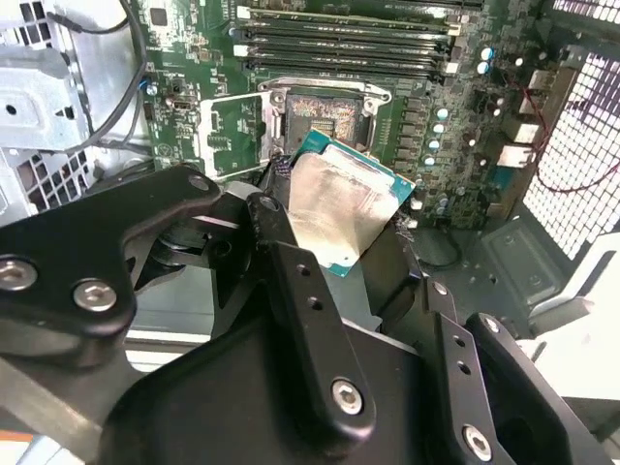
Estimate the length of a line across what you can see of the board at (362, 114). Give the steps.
True span ≈ 28.8 cm
Endpoints: (146, 114), (514, 114)
Apparent span = 514 − 146 = 368 px
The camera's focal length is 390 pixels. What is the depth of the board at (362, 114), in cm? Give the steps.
Distance from the camera = focal length × true span / apparent span = 390 × 28.8 / 368 = 30.5 cm
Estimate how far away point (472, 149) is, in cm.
31.9
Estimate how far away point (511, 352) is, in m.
0.102
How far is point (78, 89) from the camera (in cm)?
30.8
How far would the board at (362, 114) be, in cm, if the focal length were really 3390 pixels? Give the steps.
Distance from the camera = focal length × true span / apparent span = 3390 × 28.8 / 368 = 265.3 cm
